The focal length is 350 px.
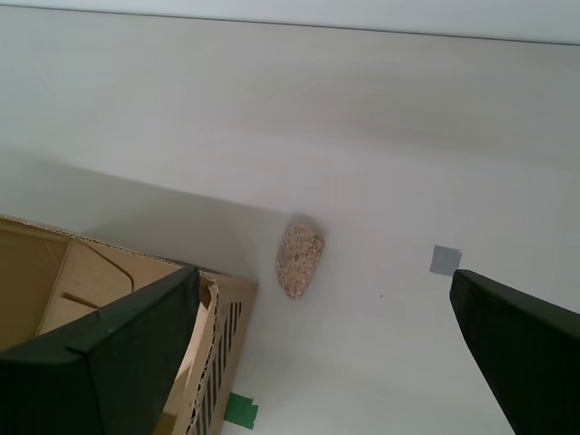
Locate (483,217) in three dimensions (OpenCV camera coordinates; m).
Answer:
(0.177, -0.002, 0.331)

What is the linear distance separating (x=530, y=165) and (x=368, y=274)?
0.18 meters

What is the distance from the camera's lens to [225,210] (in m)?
0.39

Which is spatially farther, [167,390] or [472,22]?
[472,22]

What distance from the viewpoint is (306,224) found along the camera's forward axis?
364 millimetres

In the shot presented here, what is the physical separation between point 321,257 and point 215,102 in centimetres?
22.2

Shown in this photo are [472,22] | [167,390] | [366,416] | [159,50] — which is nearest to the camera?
[167,390]

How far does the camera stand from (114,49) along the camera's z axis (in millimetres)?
462

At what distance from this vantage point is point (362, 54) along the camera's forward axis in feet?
1.28

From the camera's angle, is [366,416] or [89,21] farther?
[89,21]

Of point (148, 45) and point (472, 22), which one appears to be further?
point (148, 45)

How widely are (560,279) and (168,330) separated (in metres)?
0.35

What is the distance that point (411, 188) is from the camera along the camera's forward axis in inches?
13.78

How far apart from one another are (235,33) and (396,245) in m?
0.32

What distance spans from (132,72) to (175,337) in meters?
0.46

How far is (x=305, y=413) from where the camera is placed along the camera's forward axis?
32.8 centimetres

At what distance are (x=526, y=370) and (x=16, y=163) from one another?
0.57 m

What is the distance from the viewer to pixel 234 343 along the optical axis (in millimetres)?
320

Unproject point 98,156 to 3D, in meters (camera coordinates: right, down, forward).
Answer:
(-0.244, -0.078, 0.433)

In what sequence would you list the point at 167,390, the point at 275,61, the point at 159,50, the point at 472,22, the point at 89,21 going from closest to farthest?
the point at 167,390 → the point at 472,22 → the point at 275,61 → the point at 159,50 → the point at 89,21

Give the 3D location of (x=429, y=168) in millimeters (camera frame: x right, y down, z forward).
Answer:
(133, -51, 351)

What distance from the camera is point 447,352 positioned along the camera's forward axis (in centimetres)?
31.4

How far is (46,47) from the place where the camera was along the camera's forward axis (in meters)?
0.49
